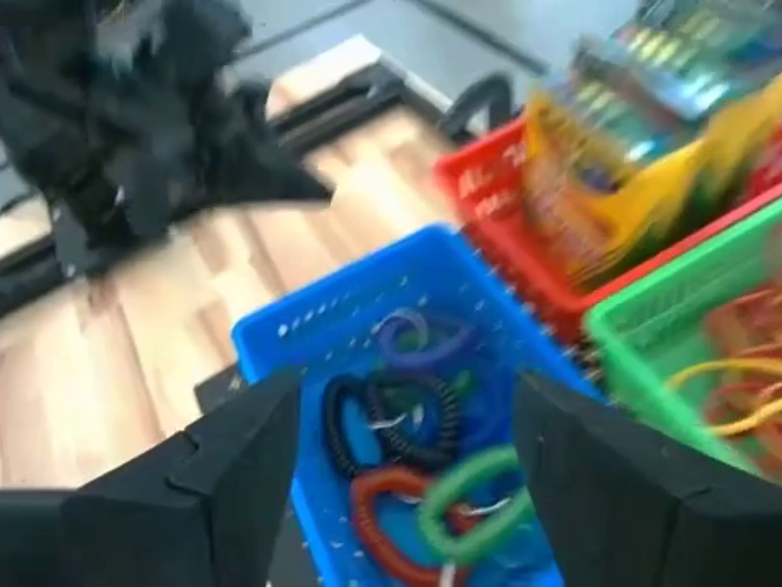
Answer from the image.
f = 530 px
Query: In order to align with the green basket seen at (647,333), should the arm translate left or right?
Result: That's right.
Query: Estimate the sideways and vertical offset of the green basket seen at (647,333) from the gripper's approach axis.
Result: It's 114 mm right and 41 mm down.
